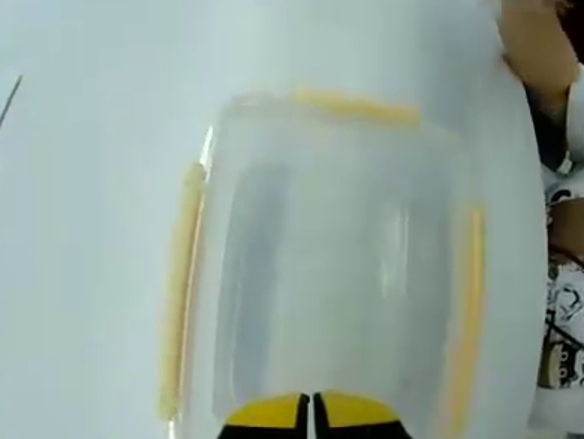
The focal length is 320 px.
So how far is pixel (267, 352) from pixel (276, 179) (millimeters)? 115 mm
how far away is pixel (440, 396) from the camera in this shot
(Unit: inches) 7.3 in
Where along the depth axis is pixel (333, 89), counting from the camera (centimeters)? 23.4 cm
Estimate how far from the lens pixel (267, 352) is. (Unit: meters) 0.189 m
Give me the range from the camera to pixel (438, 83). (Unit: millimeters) 244 mm
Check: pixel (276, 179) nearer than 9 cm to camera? no
